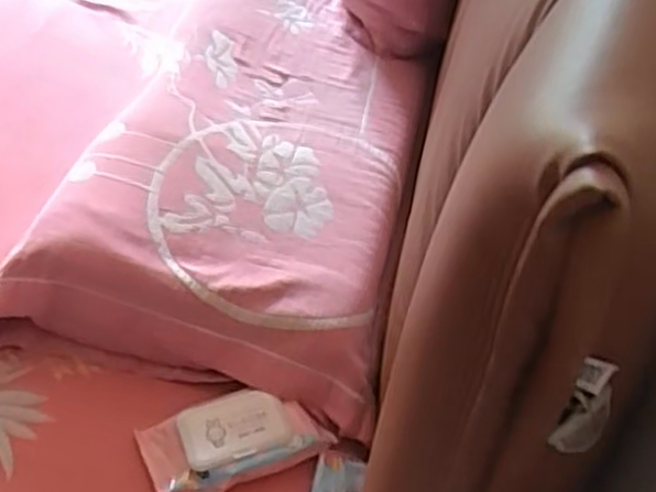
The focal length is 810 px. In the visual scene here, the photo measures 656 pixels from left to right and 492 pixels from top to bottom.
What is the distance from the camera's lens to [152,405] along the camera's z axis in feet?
2.537

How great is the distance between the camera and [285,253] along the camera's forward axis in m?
0.799

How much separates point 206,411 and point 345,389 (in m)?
0.129

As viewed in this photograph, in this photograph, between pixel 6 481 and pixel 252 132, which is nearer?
pixel 6 481

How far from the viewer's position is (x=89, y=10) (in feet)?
4.097

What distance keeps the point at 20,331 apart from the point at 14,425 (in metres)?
0.095

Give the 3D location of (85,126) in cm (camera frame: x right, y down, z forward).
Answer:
(-31.2, -15.5, 103.0)

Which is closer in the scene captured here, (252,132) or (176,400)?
(176,400)

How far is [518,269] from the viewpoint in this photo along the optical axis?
10.90 inches

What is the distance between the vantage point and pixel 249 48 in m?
1.002

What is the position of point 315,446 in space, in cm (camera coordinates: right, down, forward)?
(-1.2, 18.1, 74.4)

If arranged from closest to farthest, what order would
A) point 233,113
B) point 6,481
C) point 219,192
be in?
point 6,481
point 219,192
point 233,113

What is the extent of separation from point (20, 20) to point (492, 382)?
1133 millimetres

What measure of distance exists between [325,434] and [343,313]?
11.3 centimetres

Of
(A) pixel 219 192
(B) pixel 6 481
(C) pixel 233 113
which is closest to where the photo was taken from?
(B) pixel 6 481

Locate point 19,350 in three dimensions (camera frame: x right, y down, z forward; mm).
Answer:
(-307, 103, 809)

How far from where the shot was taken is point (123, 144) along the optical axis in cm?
85.8

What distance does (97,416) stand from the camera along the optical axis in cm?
76.5

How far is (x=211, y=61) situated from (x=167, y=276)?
33.6 centimetres

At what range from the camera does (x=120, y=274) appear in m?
0.759

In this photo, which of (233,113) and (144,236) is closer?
(144,236)

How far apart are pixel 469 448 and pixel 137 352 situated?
510 millimetres

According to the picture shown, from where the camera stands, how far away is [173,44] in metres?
1.000
